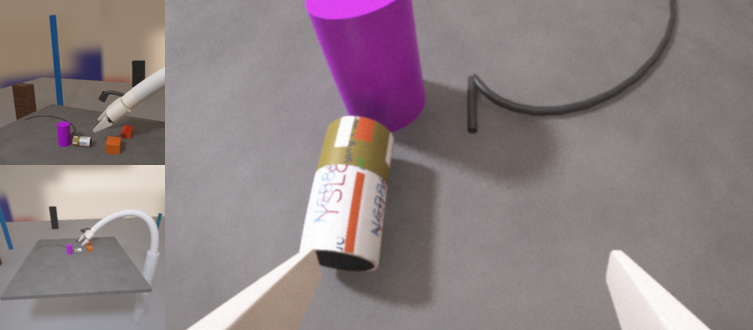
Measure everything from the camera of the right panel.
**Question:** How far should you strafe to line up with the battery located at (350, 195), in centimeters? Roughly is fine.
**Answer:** left 5cm

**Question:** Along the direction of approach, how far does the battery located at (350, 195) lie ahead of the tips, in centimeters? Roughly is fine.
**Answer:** about 4cm

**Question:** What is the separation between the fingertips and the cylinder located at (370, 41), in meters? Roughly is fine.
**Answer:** about 0.09m

